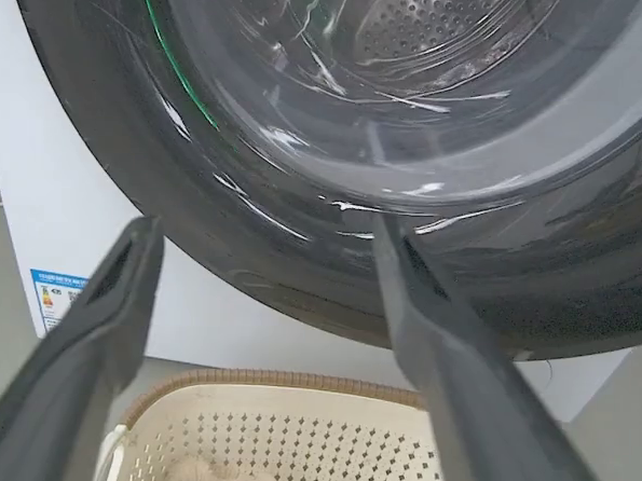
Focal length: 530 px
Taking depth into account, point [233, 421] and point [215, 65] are 0.30 m apart.
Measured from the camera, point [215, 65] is 0.39 m away.
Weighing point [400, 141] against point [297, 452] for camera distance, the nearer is point [400, 141].
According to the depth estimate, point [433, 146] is 0.41 m from the camera.
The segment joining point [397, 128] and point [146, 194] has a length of 0.20 m.
